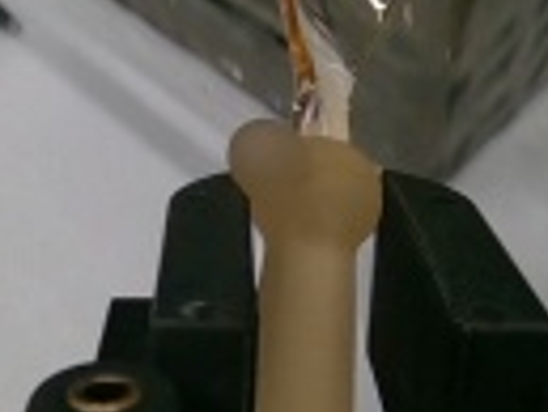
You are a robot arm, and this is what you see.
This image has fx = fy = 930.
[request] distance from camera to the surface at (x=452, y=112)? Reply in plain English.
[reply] The depth of the surface at (x=452, y=112) is 0.206 m.
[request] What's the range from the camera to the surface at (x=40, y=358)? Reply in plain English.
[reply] The estimated depth of the surface at (x=40, y=358) from the camera is 0.211 m.
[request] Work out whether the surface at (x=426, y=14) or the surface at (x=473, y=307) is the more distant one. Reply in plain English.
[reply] When the surface at (x=426, y=14) and the surface at (x=473, y=307) are compared by camera distance, the farther is the surface at (x=426, y=14).
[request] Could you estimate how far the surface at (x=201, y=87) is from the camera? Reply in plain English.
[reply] The distance between the lens and the surface at (x=201, y=87) is 0.253 m.
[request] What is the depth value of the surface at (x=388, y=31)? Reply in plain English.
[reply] The estimated depth of the surface at (x=388, y=31) from the camera is 0.189 m.
